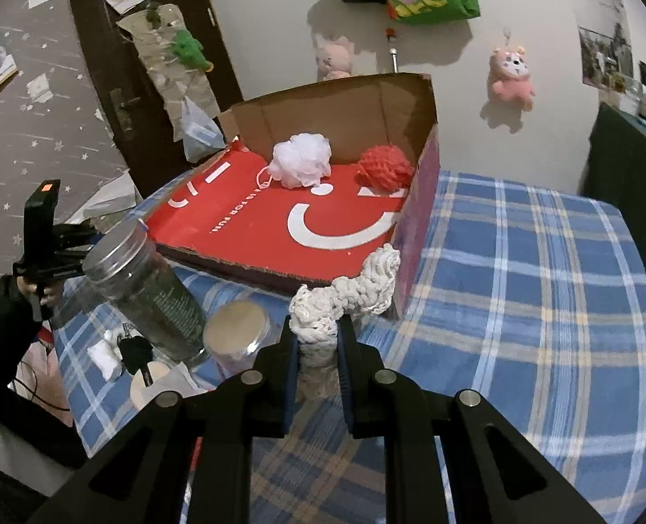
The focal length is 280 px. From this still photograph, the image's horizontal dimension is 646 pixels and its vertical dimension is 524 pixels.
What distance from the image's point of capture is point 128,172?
36.87 inches

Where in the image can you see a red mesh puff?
(385, 168)

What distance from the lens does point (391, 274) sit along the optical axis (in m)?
0.123

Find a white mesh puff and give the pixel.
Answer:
(302,160)

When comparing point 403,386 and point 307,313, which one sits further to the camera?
point 307,313

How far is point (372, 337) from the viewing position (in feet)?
0.650

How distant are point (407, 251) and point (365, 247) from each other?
77 millimetres

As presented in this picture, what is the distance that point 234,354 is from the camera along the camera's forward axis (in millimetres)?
126

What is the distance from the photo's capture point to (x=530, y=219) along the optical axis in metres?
0.239

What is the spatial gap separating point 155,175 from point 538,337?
54.20 inches

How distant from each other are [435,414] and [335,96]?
0.394 m

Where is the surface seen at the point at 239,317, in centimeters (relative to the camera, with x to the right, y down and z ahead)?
(-4.4, 3.0, 14.1)

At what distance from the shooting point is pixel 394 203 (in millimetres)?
315

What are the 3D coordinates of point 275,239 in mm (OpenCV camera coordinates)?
(-55, -26, 314)

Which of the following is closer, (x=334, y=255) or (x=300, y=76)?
(x=334, y=255)

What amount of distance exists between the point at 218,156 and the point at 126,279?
1.152 feet

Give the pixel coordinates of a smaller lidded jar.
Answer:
(238,330)

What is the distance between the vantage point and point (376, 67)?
0.965 metres

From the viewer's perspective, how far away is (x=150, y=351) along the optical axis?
0.224 meters

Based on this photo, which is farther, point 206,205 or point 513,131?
point 513,131

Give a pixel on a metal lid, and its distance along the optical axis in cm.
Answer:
(115, 249), 13.8 cm
